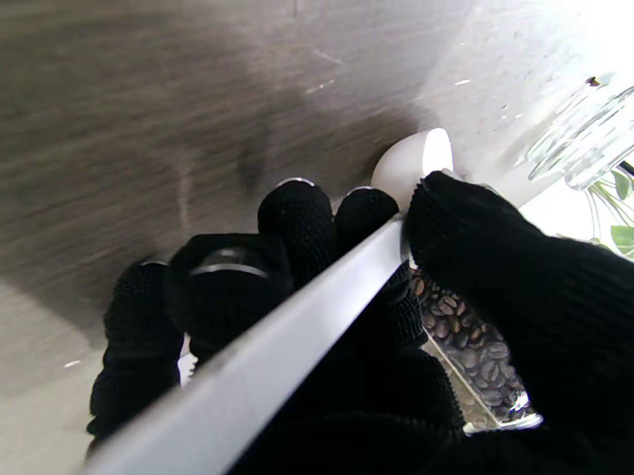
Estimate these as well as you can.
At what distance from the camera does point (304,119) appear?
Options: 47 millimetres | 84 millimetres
84 millimetres

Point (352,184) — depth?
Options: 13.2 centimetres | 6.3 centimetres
13.2 centimetres

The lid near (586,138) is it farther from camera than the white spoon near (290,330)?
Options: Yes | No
Yes

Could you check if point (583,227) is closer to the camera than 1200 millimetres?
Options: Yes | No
Yes

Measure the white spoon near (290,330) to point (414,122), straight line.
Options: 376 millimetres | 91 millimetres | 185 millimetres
91 millimetres

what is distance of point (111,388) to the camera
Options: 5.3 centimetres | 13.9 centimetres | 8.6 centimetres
8.6 centimetres

